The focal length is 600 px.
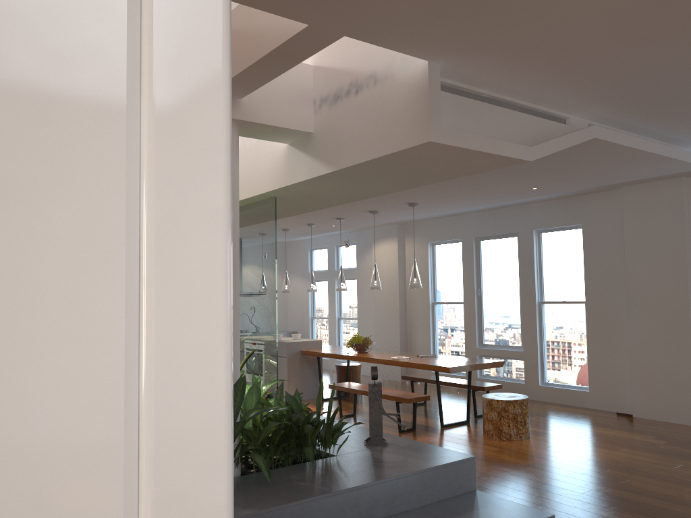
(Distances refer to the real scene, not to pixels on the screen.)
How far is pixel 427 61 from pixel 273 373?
2704 millimetres

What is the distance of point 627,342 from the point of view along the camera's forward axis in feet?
23.5

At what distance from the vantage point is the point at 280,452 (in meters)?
3.94

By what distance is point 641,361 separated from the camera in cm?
690

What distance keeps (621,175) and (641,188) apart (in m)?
1.66

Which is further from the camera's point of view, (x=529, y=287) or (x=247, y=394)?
(x=529, y=287)

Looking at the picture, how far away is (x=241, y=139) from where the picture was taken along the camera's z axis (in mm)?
4997

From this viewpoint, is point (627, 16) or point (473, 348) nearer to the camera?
point (627, 16)

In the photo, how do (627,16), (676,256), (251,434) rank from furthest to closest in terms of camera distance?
(676,256), (251,434), (627,16)

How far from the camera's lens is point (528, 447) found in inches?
222

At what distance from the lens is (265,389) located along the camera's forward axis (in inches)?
177

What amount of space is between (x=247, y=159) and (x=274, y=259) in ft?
2.83

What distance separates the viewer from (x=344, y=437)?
459 centimetres

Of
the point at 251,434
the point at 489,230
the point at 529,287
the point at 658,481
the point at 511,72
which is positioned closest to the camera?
the point at 511,72

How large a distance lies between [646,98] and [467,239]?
5.36 metres

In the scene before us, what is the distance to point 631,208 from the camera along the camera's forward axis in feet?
23.1

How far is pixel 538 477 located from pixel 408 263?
583cm

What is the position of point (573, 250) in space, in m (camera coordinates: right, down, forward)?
(3.01, -0.11, 7.90)

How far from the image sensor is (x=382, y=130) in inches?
139

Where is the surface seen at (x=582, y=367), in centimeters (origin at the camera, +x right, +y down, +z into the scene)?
(306, 140, 771)

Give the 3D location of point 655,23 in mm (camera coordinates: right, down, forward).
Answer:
(1464, -1113, 2825)

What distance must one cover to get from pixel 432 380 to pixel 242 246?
137 inches

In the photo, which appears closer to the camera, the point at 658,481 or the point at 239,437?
the point at 239,437
